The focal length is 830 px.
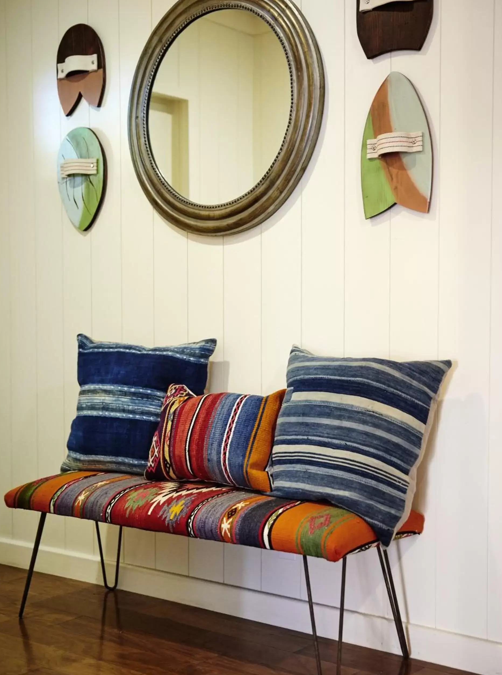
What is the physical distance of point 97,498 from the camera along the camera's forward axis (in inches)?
101

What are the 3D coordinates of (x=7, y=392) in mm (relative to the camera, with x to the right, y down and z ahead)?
(-1064, 241, 3664)

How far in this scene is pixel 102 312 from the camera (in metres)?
3.33

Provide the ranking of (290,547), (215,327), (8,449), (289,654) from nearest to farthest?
(290,547) < (289,654) < (215,327) < (8,449)

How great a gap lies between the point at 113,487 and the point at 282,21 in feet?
5.25

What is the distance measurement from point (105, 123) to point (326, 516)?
190cm

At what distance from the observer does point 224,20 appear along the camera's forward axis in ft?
9.55

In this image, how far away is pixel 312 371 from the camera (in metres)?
2.47

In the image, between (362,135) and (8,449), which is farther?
(8,449)

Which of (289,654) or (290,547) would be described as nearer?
(290,547)

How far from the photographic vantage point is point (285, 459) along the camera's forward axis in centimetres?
241

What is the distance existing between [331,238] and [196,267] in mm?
583

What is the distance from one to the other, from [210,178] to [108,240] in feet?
1.87

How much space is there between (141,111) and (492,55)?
4.43ft

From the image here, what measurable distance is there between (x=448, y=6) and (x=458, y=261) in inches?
29.4

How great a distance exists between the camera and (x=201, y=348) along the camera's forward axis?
2895mm

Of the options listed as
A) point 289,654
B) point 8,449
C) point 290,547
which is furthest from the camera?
point 8,449

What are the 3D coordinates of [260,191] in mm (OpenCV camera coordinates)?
(34, -492, 2806)

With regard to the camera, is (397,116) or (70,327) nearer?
(397,116)

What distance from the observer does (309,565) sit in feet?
9.05

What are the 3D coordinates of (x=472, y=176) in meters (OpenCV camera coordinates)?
(0.64, -0.47, 2.39)

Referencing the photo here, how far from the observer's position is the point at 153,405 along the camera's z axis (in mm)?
2840

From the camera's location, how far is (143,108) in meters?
3.12
